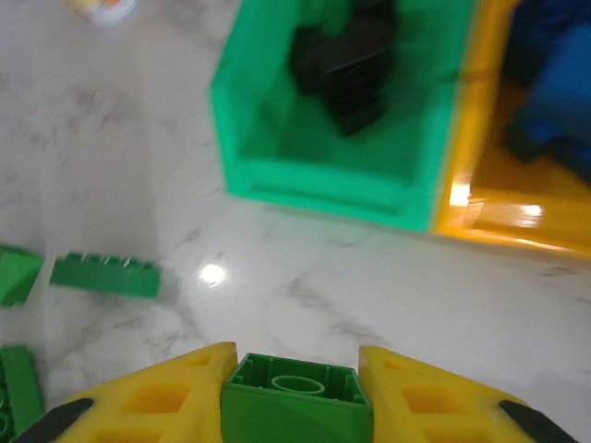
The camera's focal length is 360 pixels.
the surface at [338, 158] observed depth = 9.4 in.
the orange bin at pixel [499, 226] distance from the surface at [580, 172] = 2.6 in.
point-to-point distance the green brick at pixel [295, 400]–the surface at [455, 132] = 5.0 in.
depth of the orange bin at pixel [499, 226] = 6.8 in.
